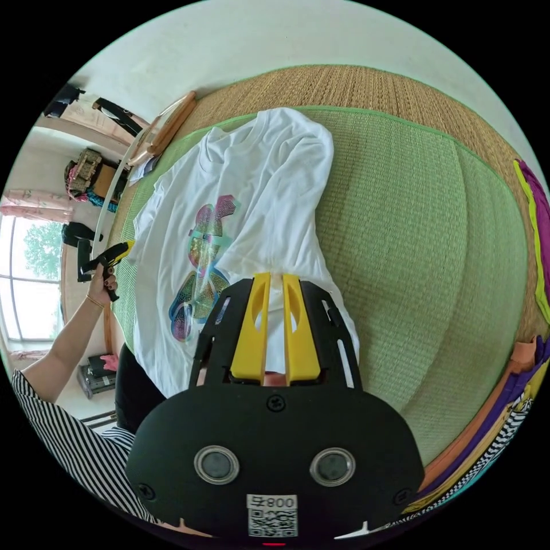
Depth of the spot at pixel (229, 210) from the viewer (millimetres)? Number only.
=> 229
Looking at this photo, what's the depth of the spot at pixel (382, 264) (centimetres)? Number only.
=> 15.3
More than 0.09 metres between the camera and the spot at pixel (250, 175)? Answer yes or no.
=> Yes
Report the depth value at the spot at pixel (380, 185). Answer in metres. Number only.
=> 0.153
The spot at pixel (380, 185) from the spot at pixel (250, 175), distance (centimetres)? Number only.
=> 18.9
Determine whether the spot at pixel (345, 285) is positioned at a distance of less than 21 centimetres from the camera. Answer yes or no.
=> Yes
